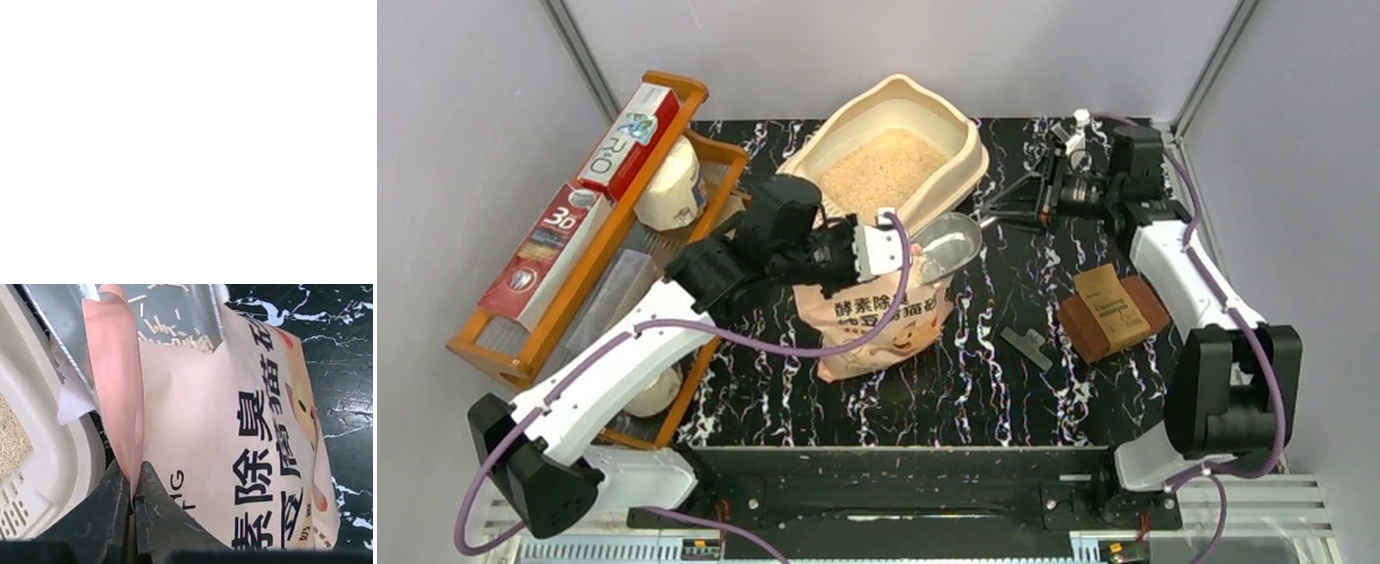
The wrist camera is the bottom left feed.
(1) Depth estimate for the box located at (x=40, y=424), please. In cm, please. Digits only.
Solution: 34.4
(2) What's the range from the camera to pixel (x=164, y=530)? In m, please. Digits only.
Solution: 0.088
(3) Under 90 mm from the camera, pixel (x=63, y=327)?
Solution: No.
